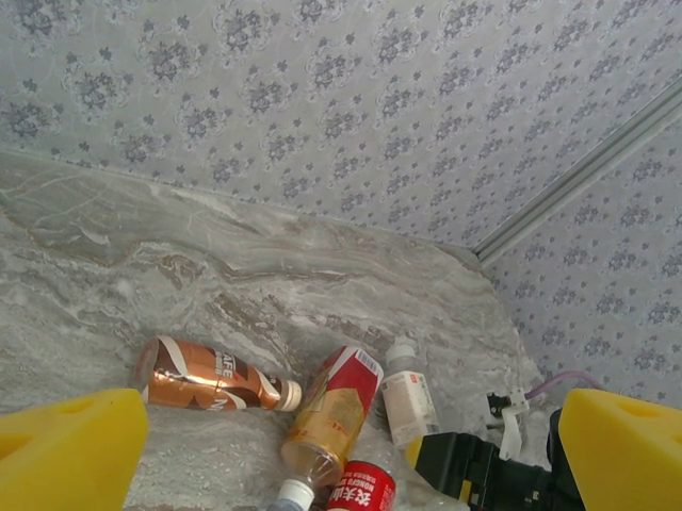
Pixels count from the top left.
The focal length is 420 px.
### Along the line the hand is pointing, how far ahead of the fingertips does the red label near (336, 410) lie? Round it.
About 25 cm, forward only.

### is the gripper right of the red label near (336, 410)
yes

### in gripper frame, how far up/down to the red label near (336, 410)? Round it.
You'd move 25 cm down.

